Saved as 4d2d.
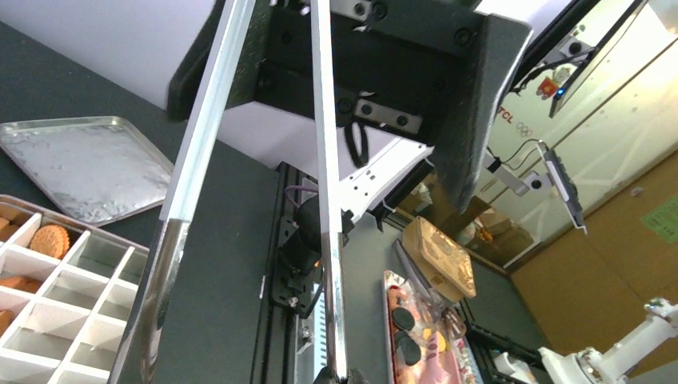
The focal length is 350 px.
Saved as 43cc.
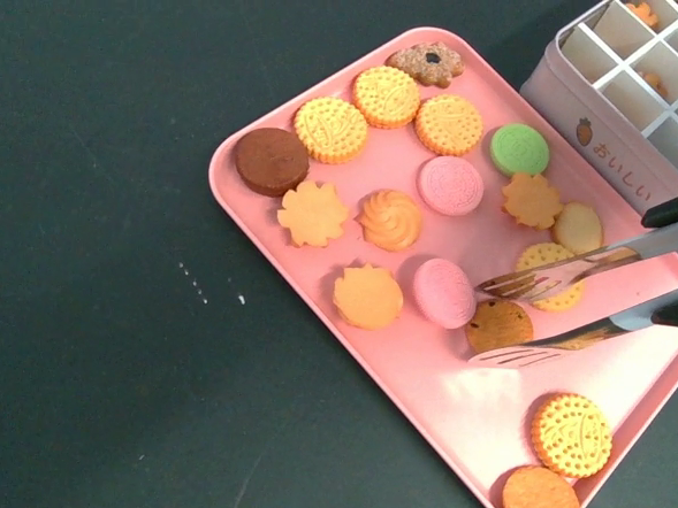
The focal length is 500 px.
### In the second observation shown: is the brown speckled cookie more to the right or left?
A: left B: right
B

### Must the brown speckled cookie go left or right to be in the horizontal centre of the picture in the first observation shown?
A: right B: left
A

